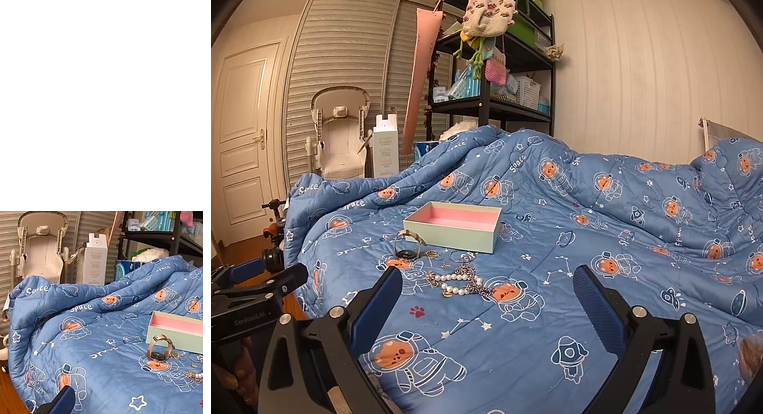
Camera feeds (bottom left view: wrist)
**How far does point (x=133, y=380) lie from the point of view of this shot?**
Estimated at 25.9 cm.

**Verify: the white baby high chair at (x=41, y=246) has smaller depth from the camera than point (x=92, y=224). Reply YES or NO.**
YES

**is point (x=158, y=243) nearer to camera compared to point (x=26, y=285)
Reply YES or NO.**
NO

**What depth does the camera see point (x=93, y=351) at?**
Close to 34.0 cm.

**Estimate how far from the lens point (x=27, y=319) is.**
Looks like 41.7 cm.

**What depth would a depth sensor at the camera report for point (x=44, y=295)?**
I'd say 45.4 cm.

